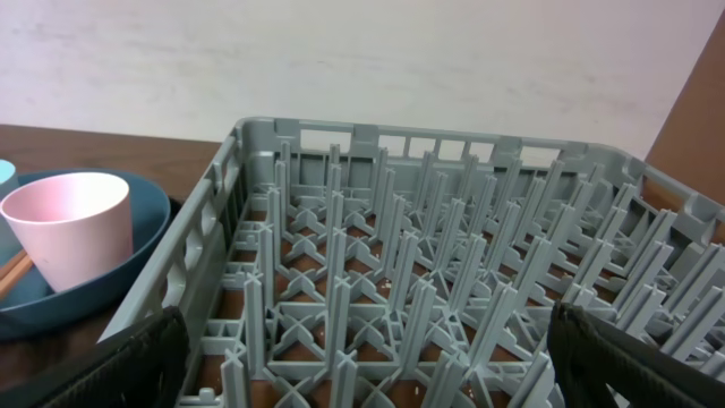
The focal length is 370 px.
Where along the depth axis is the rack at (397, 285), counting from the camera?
29.3 centimetres

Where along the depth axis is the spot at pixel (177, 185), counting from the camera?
47.0 centimetres

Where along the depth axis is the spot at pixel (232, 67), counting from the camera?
54.1 centimetres

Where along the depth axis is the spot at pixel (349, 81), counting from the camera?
55.6 centimetres

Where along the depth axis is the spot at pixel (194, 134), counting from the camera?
59.1 centimetres

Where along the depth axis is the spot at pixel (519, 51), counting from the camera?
54.1 centimetres

